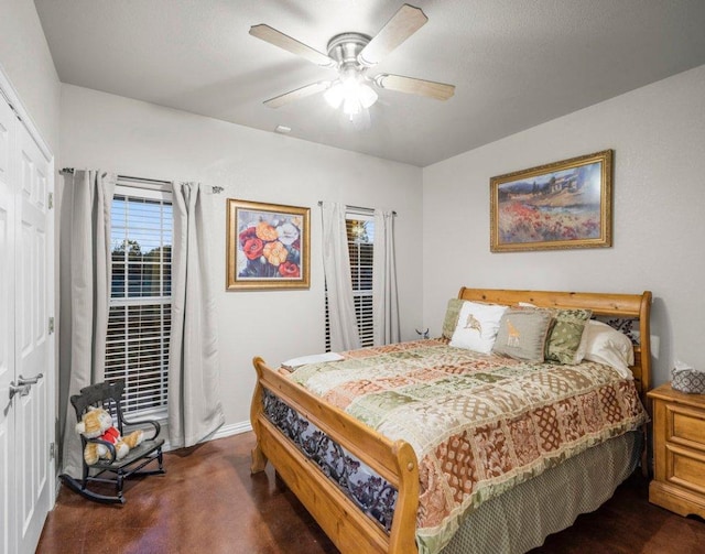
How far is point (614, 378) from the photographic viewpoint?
7.99 ft

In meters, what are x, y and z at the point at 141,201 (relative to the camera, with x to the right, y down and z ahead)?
(-1.71, -0.62, 3.03)

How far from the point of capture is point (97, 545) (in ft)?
6.43

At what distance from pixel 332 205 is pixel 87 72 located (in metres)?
2.20

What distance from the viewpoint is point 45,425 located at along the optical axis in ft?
7.26

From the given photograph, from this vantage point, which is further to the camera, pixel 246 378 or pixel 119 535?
pixel 246 378

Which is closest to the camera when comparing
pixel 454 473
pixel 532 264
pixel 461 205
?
pixel 454 473

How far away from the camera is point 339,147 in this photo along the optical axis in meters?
3.99

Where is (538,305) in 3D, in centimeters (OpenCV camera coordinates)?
(166, 26, 334)

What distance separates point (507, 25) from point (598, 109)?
1.46 metres

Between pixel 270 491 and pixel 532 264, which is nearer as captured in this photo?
pixel 270 491

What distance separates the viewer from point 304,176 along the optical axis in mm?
3811

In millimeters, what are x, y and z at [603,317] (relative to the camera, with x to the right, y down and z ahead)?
(2002, 326, 2992)

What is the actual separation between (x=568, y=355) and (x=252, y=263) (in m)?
2.67

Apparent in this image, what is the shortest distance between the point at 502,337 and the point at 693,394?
112 cm

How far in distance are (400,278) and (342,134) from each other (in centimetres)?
177

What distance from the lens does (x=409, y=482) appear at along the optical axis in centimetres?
133

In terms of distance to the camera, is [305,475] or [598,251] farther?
[598,251]

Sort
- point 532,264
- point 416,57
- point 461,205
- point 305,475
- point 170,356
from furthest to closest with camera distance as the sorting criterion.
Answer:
point 461,205
point 532,264
point 170,356
point 416,57
point 305,475

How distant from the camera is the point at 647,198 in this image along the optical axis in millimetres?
2768

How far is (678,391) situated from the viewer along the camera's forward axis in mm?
2332

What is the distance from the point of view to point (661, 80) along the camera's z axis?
105 inches

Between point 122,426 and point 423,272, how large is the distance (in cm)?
343
